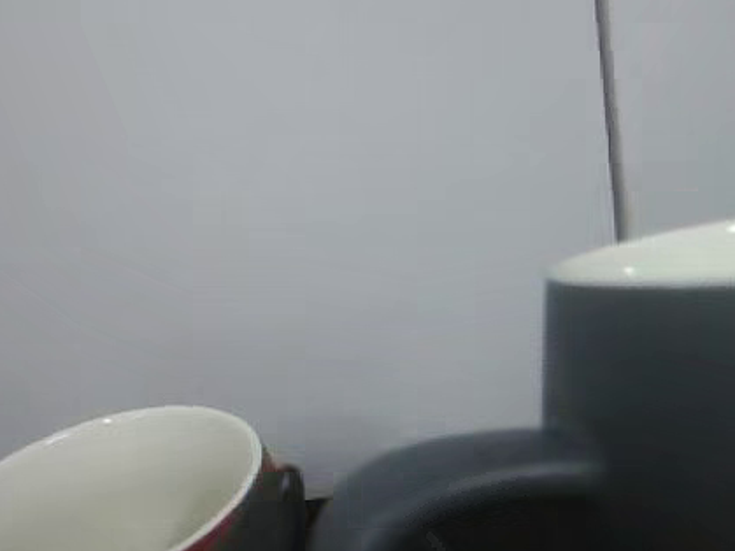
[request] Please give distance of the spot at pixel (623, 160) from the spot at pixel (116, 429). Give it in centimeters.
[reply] 19.4 cm
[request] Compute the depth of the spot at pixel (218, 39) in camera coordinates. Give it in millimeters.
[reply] Close to 296 mm.
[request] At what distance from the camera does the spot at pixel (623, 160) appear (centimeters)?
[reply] Its depth is about 31.1 cm.
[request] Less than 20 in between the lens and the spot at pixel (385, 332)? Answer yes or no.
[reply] Yes.
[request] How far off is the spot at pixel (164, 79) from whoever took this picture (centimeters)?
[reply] Its depth is about 29.9 cm.
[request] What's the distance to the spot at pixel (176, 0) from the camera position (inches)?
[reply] Around 11.5 in.
